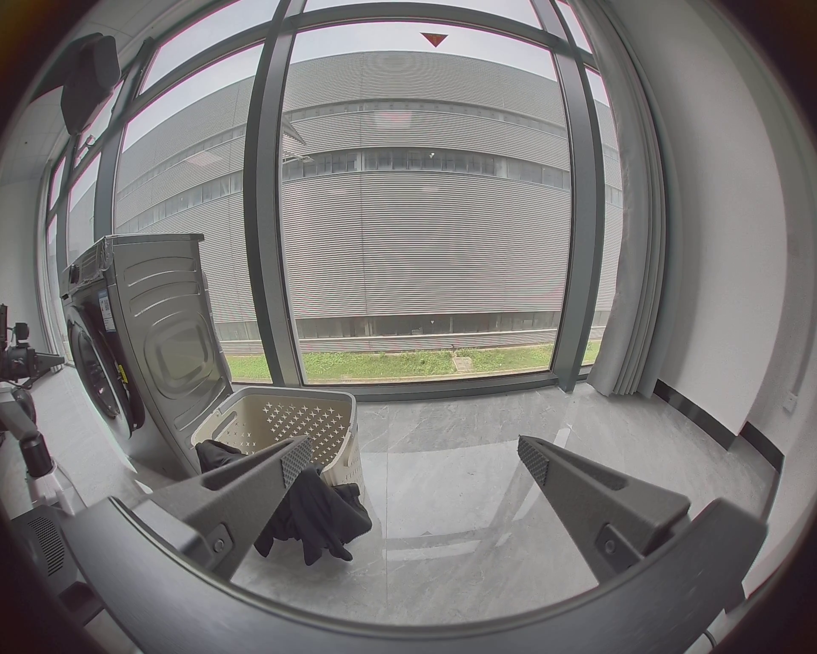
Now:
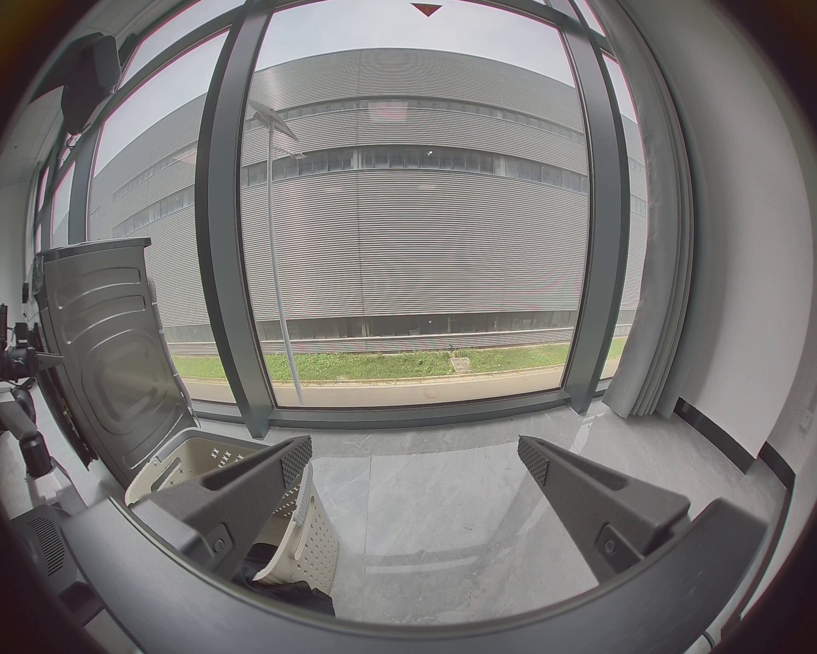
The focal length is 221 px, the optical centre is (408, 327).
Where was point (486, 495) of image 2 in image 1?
[485, 451]
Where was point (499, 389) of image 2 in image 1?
[495, 370]
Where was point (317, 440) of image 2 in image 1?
hidden
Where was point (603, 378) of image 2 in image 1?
[585, 365]
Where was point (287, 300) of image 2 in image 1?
[318, 293]
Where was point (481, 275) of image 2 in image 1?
[478, 273]
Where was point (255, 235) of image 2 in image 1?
[291, 238]
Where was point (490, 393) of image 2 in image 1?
[487, 374]
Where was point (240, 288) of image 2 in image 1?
[278, 282]
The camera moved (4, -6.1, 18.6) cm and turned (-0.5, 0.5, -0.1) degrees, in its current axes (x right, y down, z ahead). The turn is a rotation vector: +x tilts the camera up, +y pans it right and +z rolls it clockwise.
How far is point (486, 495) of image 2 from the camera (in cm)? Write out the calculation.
In image 1: (485, 451)
Lens distortion: too large to triangulate
Depth by eye ≈ 56.6 cm
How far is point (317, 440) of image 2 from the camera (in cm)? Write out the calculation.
In image 1: hidden, so can't triangulate
Depth by eye ≈ 79.7 cm
